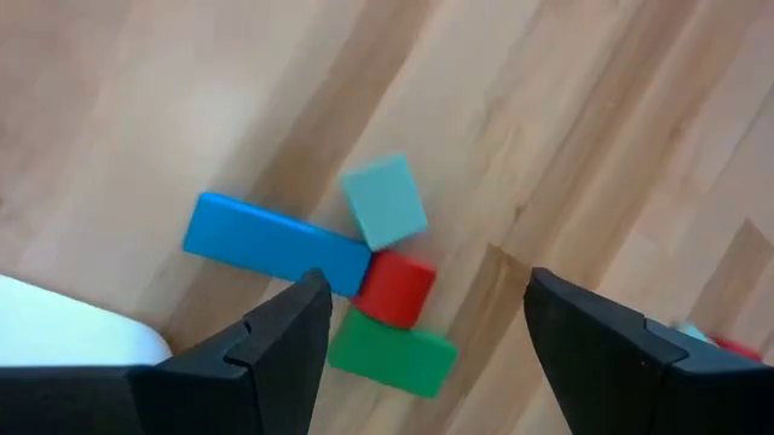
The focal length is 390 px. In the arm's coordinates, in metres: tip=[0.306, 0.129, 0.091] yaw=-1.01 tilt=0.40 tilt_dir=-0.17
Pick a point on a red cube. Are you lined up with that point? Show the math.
Red cube: at (396, 288)
Going straight down, the gripper lands at: (371, 254)
Gap right in the picture ≈ 0.012 m
Gap up in the picture ≈ -0.017 m
Picture right, in the arm's axes = (cos(yaw), sin(yaw)) = (cos(-1.01), sin(-1.01)) = (0.532, -0.847)
Picture up, in the arm's axes = (-sin(yaw), cos(yaw)) = (0.847, 0.532)
Move = gap right × picture right + gap up × picture up = 0.012 × (0.532, -0.847) + (-0.017) × (0.847, 0.532) = (-0.008, -0.019) m
New position = tip + move = (0.306, 0.129) + (-0.008, -0.019) = (0.298, 0.110) m
Length of the move = √((-0.008)² + (-0.019)²) = 0.021 m
Lined up (within 0.02 m)? 0.021 ≥ 0.02, so no
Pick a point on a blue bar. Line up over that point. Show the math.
Blue bar: at (277, 243)
Going straight down, the gripper lands at: (371, 254)
Gap right in the picture ≈ -0.041 m
Gap up in the picture ≈ 0.007 m
Picture right, in the arm's axes = (cos(yaw), sin(yaw)) = (cos(-1.01), sin(-1.01)) = (0.532, -0.847)
Picture up, in the arm's axes = (-sin(yaw), cos(yaw)) = (0.847, 0.532)
Move = gap right × picture right + gap up × picture up = -0.041 × (0.532, -0.847) + 0.007 × (0.847, 0.532) = (-0.016, 0.038) m
New position = tip + move = (0.306, 0.129) + (-0.016, 0.038) = (0.290, 0.167) m
Length of the move = √((-0.016)² + 0.038²) = 0.041 m
Lined up before the move (within 0.02 m)? 0.041 ≥ 0.02, so no
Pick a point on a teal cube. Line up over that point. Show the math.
Teal cube: at (386, 202)
Going straight down, the gripper lands at: (371, 254)
Gap right in the picture ≈ 0.006 m
Gap up in the picture ≈ 0.023 m
Picture right, in the arm's axes = (cos(yaw), sin(yaw)) = (cos(-1.01), sin(-1.01)) = (0.532, -0.847)
Picture up, in the arm's axes = (-sin(yaw), cos(yaw)) = (0.847, 0.532)
Move = gap right × picture right + gap up × picture up = 0.006 × (0.532, -0.847) + 0.023 × (0.847, 0.532) = (0.023, 0.007) m
New position = tip + move = (0.306, 0.129) + (0.023, 0.007) = (0.329, 0.136) m
Length of the move = √(0.023² + 0.007²) = 0.024 m
Lined up before the move (within 0.02 m)? 0.024 ≥ 0.02, so no
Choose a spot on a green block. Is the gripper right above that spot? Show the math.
Green block: at (392, 352)
Going straight down, the gripper lands at: (371, 254)
Gap right in the picture ≈ 0.011 m
Gap up in the picture ≈ -0.050 m
Picture right, in the arm's axes = (cos(yaw), sin(yaw)) = (cos(-1.01), sin(-1.01)) = (0.532, -0.847)
Picture up, in the arm's axes = (-sin(yaw), cos(yaw)) = (0.847, 0.532)
Move = gap right × picture right + gap up × picture up = 0.011 × (0.532, -0.847) + (-0.050) × (0.847, 0.532) = (-0.036, -0.036) m
New position = tip + move = (0.306, 0.129) + (-0.036, -0.036) = (0.270, 0.093) m
Length of the move = √((-0.036)² + (-0.036)²) = 0.051 m
Lined up (within 0.02 m)? 0.051 ≥ 0.02, so no
